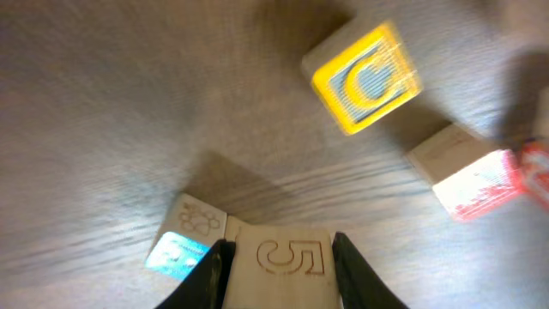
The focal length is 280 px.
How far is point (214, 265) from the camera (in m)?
0.07
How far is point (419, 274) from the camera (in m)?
0.19
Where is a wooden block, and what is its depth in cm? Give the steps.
Pixel: (283, 270)
Opposite edges: (232, 267), (334, 267)
Apparent size = 334 - 232 = 102 px
Real size ~ 2.7 cm
Depth = focal length * real size / apparent size = 280 * 2.7 / 102 = 7.4 cm
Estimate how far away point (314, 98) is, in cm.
13.1
